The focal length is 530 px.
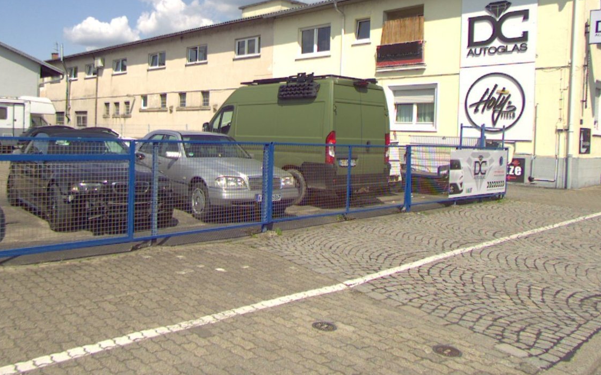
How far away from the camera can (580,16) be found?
58.9 ft

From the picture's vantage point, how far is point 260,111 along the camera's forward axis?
1159 centimetres

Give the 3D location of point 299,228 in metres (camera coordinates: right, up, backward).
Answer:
(-0.04, -0.60, -8.25)

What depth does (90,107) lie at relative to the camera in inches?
1523

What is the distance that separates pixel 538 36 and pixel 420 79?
4.26 m

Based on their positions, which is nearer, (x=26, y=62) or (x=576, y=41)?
(x=576, y=41)

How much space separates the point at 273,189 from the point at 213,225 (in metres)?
1.04

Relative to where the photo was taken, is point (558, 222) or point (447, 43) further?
point (447, 43)

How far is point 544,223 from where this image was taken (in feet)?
33.5

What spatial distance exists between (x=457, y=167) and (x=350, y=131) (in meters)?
2.80

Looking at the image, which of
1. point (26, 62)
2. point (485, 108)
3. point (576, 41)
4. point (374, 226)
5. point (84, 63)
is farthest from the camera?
point (84, 63)

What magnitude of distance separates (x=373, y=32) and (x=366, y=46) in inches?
24.9

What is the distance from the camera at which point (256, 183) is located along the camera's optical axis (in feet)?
27.9

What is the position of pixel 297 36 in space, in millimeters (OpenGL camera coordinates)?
(-141, 6920, -25331)

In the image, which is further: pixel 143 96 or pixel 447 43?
pixel 143 96

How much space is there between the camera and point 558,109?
18.6 metres

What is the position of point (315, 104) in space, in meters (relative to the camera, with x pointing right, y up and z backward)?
(0.27, 1.56, -10.53)

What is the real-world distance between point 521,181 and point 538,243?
11818 mm

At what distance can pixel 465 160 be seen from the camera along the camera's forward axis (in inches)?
490

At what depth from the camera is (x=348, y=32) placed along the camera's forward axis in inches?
924

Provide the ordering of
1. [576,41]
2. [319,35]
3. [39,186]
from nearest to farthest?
[39,186], [576,41], [319,35]

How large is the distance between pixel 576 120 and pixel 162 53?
2695 centimetres

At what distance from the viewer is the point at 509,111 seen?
19500 mm
